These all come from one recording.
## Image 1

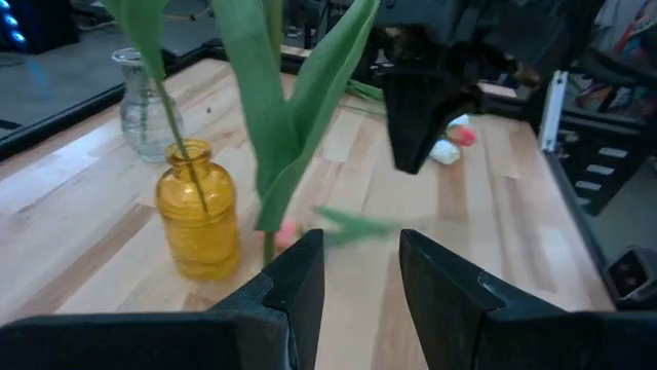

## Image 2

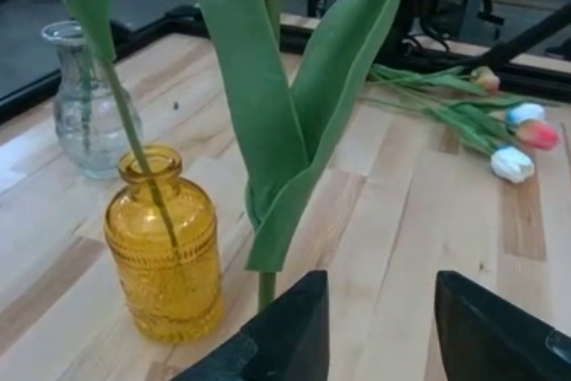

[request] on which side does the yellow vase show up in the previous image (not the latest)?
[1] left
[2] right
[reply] [1]
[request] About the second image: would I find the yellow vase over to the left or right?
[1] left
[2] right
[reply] [1]
